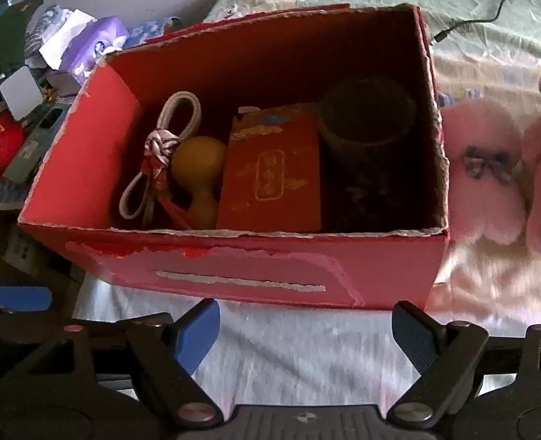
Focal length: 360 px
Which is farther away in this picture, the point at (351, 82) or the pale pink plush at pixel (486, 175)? the point at (351, 82)
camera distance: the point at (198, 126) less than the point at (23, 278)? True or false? true
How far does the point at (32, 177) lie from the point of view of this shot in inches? about 20.3in
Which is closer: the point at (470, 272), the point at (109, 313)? the point at (470, 272)
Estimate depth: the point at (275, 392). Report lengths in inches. about 10.2in
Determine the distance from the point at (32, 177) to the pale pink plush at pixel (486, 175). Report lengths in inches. about 24.4in
